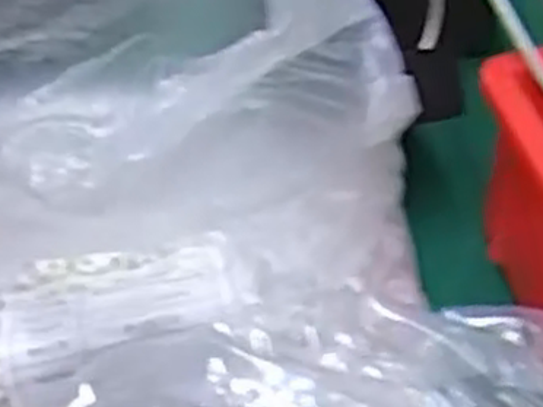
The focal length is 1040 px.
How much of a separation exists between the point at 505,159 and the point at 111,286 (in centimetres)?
17.6

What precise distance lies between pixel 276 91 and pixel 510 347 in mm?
102

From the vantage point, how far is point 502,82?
0.41 metres

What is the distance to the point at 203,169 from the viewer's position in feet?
1.03

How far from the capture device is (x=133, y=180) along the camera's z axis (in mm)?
294

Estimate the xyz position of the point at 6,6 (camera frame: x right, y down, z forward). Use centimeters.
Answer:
(-9.4, -7.0, 36.8)

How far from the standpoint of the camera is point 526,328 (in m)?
0.31

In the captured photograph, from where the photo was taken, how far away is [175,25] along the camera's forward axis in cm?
41.4

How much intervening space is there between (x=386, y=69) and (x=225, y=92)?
79 mm

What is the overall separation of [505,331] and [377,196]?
91 mm

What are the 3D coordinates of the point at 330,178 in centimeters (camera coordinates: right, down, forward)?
(2.1, -0.9, 36.2)

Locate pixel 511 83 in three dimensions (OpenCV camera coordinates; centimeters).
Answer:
(9.5, -4.7, 40.4)

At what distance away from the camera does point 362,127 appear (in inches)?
13.14

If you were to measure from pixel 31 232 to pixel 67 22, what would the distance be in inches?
4.22

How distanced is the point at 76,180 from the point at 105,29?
0.453 feet

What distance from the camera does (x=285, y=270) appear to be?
0.39 meters

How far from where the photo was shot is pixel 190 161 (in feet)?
1.00

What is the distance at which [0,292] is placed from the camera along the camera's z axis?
1.194 feet
